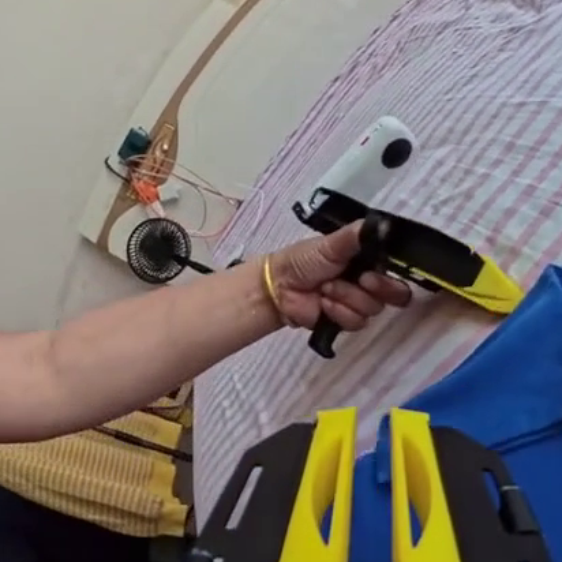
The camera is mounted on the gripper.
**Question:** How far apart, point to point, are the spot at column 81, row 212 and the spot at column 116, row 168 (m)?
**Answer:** 0.290

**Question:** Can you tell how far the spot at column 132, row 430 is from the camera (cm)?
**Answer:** 121.6

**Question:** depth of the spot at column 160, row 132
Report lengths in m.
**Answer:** 1.536

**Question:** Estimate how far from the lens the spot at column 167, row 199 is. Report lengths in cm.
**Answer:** 158.8

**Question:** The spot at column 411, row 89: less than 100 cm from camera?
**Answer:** Yep

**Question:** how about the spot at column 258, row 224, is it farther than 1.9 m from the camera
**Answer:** Nope

